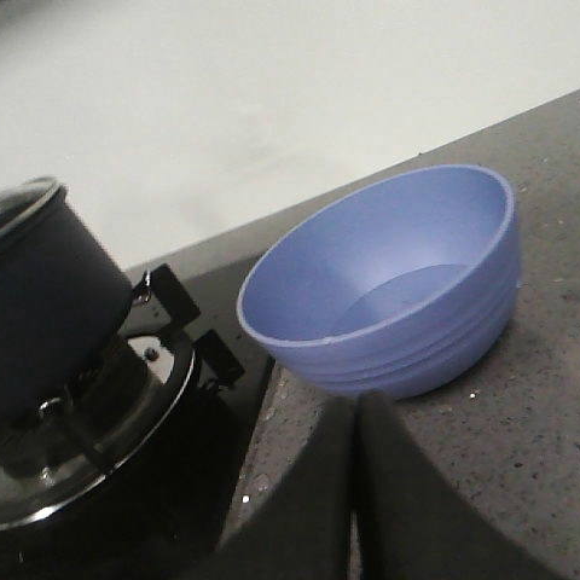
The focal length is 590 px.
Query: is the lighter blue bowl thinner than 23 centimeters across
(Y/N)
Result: Y
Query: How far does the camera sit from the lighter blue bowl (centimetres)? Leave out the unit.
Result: 36.3
